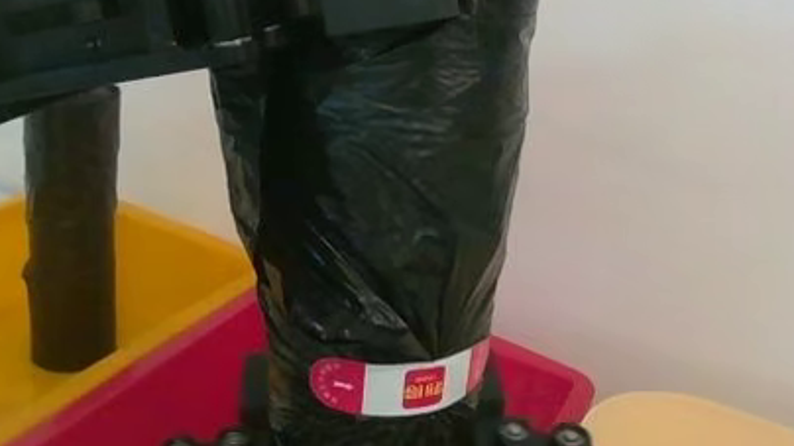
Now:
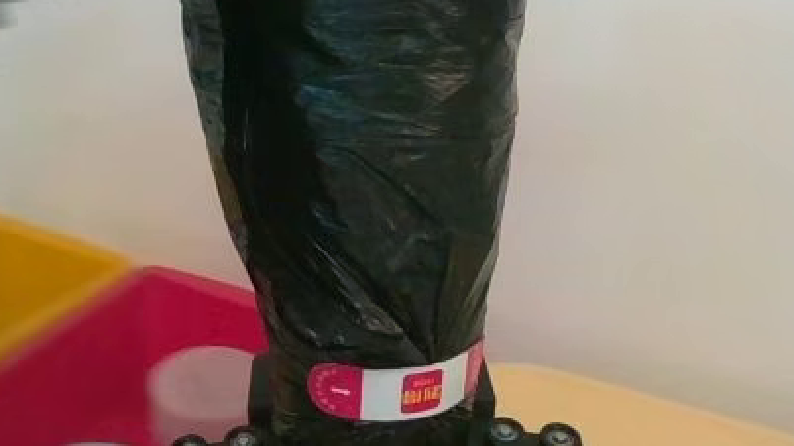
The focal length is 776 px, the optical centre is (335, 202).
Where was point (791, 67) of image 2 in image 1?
out of view
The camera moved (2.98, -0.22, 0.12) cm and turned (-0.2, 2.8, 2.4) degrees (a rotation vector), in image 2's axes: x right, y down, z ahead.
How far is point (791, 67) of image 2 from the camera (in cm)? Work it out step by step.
In image 1: out of view, so can't triangulate
Depth ≈ 33.3 cm
